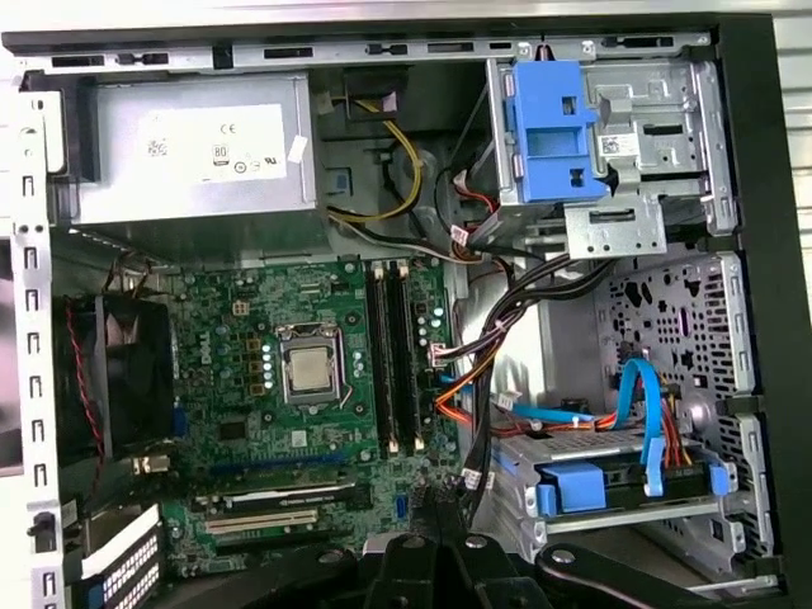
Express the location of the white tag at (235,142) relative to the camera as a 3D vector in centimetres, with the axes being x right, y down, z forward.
(-9.5, -9.5, 28.2)

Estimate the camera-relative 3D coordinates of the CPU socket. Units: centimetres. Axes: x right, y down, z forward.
(-7.6, 3.0, 41.4)

